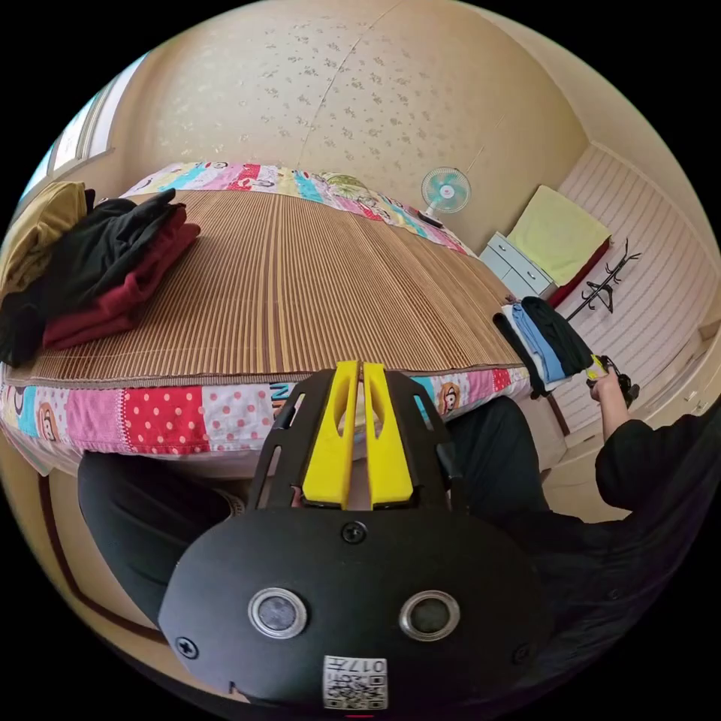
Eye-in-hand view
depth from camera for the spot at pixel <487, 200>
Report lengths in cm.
162.7 centimetres
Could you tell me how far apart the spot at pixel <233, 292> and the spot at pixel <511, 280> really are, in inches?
103.8 inches
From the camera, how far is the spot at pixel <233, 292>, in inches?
13.4 inches
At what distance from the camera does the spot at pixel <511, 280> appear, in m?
1.936 metres
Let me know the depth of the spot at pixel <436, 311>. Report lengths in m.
0.595 metres
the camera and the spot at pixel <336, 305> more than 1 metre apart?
no
